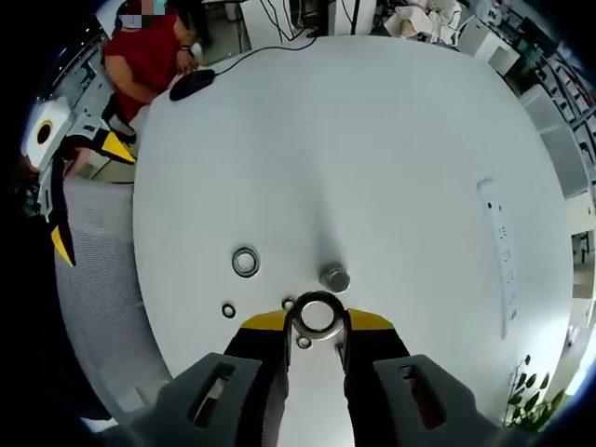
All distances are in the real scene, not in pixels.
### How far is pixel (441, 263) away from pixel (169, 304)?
about 38 cm

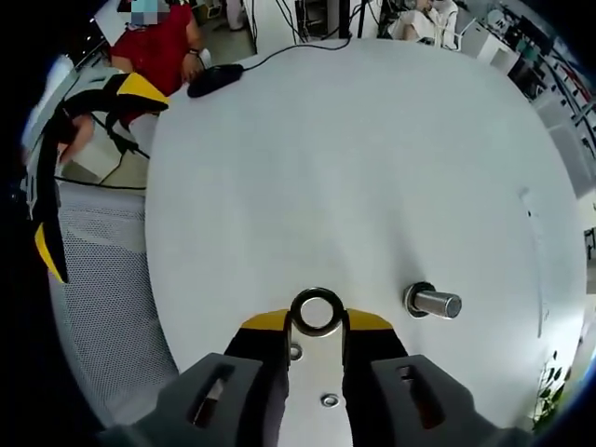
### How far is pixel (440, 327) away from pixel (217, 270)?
about 25 cm

